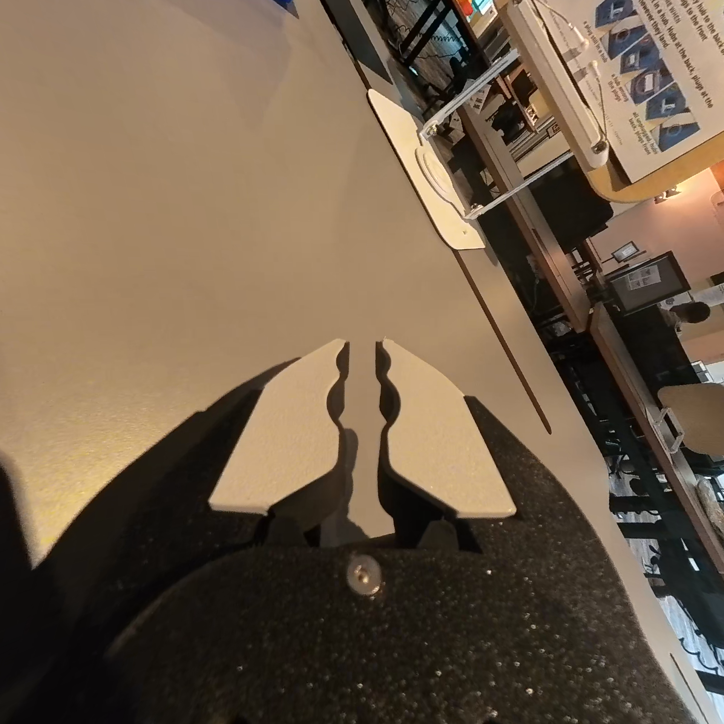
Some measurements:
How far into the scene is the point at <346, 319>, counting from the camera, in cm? Around 20.1 cm.
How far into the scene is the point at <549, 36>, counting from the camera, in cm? Around 34.9 cm.
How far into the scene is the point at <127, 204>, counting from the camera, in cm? Around 13.2 cm.
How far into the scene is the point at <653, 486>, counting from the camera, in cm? Around 143.1 cm.
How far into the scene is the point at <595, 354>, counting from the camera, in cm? Around 144.6 cm.
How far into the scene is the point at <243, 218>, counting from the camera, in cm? Around 17.3 cm.
